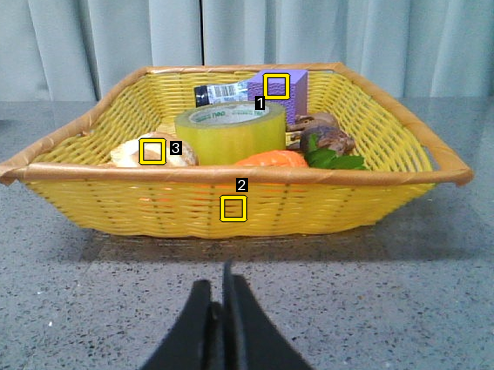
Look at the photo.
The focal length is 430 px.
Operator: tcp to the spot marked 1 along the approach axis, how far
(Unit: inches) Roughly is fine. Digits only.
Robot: 17
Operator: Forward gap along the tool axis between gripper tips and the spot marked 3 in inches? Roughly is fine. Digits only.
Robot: 9
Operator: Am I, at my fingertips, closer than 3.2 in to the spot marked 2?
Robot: nope
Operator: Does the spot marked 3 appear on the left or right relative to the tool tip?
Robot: left
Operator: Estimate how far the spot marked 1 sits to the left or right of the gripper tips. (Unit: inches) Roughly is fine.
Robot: right: 3
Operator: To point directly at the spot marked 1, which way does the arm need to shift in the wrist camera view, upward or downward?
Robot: up
